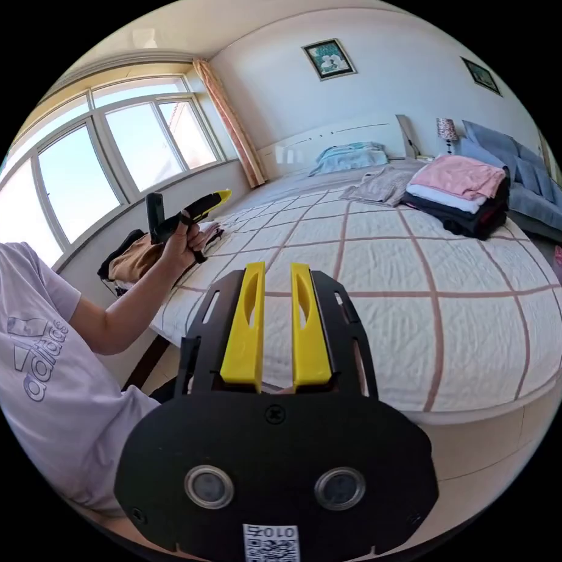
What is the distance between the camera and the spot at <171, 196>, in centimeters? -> 122.1 cm.
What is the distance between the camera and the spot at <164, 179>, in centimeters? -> 130.8 cm.
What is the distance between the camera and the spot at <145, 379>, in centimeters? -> 103.2 cm.
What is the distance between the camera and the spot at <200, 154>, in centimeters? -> 163.3 cm.
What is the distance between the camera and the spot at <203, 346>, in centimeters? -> 6.8 cm.
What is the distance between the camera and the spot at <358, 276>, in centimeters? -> 29.7 cm.
